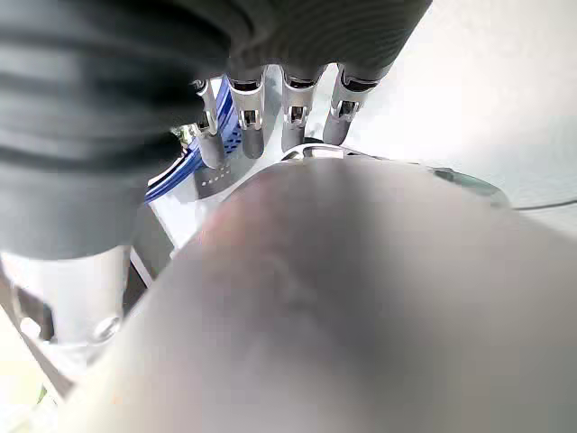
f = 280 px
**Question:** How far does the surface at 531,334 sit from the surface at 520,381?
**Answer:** I'd say 1.0 inches.

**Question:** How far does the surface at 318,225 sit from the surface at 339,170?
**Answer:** I'd say 1.8 inches.

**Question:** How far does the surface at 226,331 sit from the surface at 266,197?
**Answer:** I'd say 2.5 inches.

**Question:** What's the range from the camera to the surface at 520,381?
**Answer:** I'd say 2.7 inches.

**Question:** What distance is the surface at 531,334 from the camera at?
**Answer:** Approximately 3.4 inches.

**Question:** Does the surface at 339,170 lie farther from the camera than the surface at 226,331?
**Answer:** Yep

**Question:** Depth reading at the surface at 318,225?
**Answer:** I'd estimate 4.2 inches.

